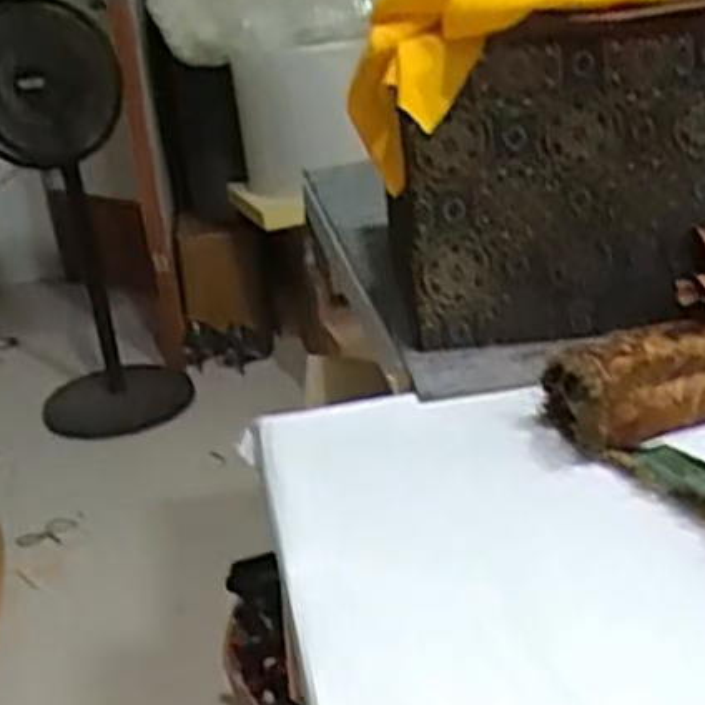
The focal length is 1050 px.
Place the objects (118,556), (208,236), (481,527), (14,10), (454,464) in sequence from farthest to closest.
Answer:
(208,236) > (118,556) > (14,10) > (454,464) > (481,527)

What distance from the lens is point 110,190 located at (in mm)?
2852

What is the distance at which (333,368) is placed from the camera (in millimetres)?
1341

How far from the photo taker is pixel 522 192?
2.597ft

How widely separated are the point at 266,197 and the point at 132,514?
676 millimetres

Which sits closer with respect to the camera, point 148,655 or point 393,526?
point 393,526

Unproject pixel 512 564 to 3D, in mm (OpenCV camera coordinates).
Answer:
(98, 129, 632)

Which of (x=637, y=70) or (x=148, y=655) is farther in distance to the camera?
(x=148, y=655)

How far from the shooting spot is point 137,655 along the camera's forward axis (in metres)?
1.759

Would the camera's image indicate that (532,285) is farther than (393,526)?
Yes

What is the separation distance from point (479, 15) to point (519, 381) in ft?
0.871

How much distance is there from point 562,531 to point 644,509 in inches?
2.07

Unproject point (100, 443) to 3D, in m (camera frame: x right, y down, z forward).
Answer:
(-0.557, 0.201, 2.352)

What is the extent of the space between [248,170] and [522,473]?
1.990 metres

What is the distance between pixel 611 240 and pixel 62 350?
195.2 centimetres

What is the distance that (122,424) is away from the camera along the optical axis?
2405 millimetres

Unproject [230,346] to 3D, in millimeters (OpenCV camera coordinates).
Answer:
(-288, -14, 2492)

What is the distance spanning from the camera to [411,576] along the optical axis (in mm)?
649

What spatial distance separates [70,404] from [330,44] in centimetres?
103.5

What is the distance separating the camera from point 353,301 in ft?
7.230

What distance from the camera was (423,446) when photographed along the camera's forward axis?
2.501ft

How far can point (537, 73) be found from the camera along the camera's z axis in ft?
2.438

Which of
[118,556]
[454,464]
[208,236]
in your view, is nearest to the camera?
[454,464]
